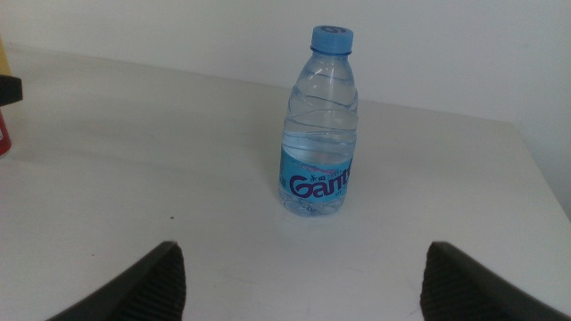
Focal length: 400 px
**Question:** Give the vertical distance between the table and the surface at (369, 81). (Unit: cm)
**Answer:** About 3.1cm.

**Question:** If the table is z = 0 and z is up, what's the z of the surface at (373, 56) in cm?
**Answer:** About 6.9cm.

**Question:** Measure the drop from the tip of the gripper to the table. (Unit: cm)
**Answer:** About 14.2cm.

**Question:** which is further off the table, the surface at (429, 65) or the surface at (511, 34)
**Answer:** The surface at (511, 34).

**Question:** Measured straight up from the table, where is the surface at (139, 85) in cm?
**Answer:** About 0.0cm.

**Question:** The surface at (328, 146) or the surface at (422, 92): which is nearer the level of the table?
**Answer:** The surface at (422, 92).

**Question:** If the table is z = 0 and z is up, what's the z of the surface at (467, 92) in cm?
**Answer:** About 3.6cm.

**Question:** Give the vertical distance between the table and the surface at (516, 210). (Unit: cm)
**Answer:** About 0.0cm.

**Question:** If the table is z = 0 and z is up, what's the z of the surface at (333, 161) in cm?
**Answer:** About 6.3cm.

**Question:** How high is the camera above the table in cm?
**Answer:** About 23.0cm.

